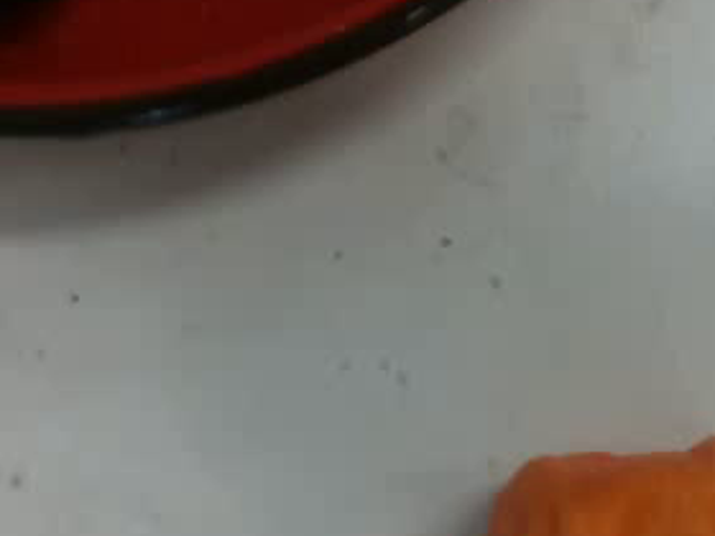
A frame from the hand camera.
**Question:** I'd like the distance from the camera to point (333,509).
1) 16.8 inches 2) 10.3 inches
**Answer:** 2) 10.3 inches

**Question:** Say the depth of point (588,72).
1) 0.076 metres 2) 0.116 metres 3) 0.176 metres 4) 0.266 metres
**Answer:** 4) 0.266 metres

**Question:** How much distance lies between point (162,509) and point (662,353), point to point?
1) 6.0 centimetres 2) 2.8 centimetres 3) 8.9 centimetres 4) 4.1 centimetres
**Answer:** 3) 8.9 centimetres

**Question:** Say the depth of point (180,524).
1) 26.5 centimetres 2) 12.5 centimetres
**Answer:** 1) 26.5 centimetres

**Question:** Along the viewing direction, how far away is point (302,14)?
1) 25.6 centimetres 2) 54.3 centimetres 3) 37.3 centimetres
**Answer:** 1) 25.6 centimetres

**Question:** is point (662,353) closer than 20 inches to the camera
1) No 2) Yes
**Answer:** 2) Yes

